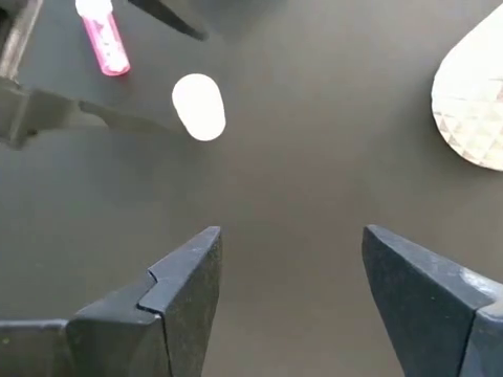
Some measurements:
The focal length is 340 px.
Getting the fingertips onto the pink bottle requires moving 5.8 in left, 2.8 in up and 8.2 in forward.
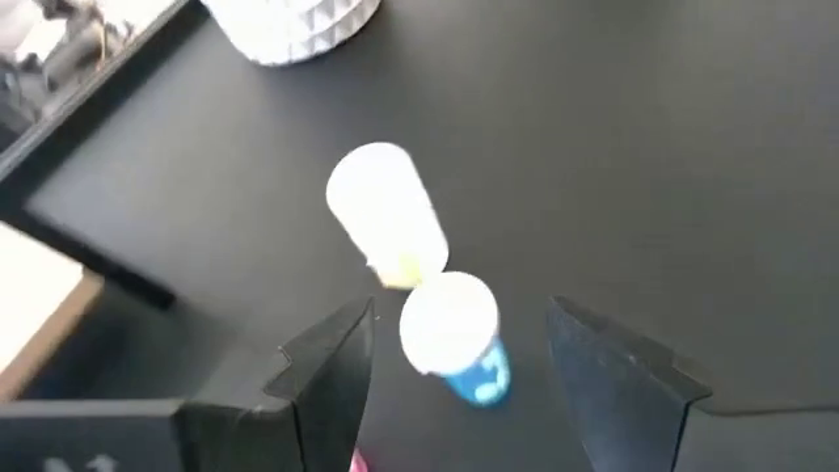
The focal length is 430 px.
Getting the fingertips onto the white-capped yellowish bottle at (387, 214) requires moving 0.9 in left, 0.5 in up and 1.8 in forward.
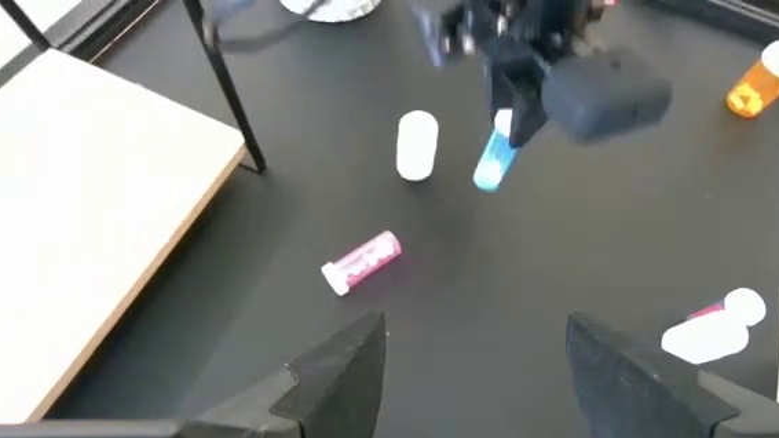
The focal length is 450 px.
Getting the fingertips onto the white bottle requires moving 1.1 in left, 0.5 in up and 11.0 in forward.
